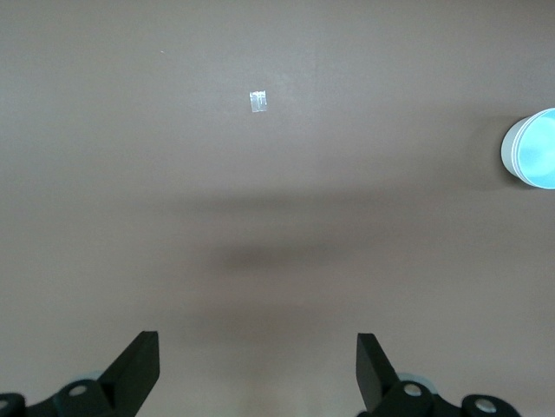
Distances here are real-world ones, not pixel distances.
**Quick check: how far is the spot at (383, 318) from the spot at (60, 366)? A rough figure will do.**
My estimate is 608 millimetres.

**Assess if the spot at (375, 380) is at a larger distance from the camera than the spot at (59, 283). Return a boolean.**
False

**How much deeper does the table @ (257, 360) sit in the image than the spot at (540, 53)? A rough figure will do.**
My estimate is 120 millimetres.

